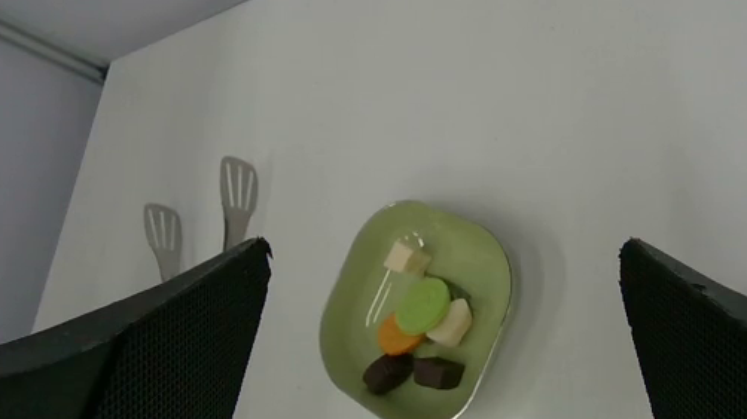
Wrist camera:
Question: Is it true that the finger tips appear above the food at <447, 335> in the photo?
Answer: Yes.

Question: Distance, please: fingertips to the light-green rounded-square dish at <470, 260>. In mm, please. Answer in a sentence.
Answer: Measured from the fingertips, the light-green rounded-square dish at <470, 260> is 273mm away.

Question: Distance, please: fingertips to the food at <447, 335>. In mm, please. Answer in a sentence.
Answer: Measured from the fingertips, the food at <447, 335> is 255mm away.

